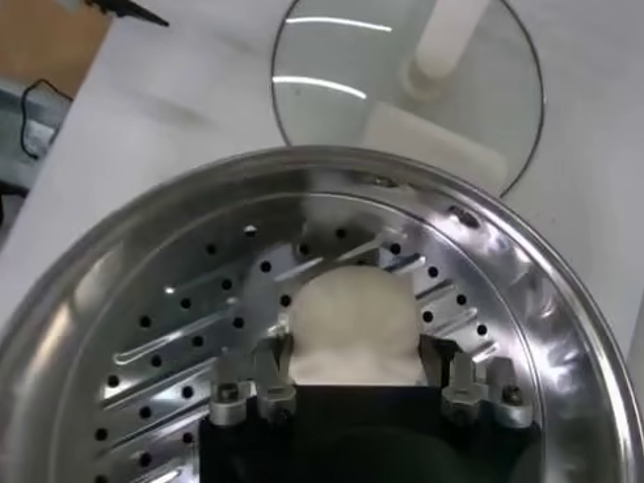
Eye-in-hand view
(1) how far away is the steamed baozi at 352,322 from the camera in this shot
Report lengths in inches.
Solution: 8.8 in.
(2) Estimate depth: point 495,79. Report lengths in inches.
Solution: Around 18.1 in.
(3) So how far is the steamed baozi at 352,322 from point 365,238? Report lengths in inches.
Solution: I get 2.2 in.
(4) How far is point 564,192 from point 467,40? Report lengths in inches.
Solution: It comes to 7.8 in.
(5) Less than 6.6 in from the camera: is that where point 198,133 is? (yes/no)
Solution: no
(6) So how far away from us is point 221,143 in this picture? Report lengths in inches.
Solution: Depth: 16.4 in.
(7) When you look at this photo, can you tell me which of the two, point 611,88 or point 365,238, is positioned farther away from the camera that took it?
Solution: Looks like point 611,88.
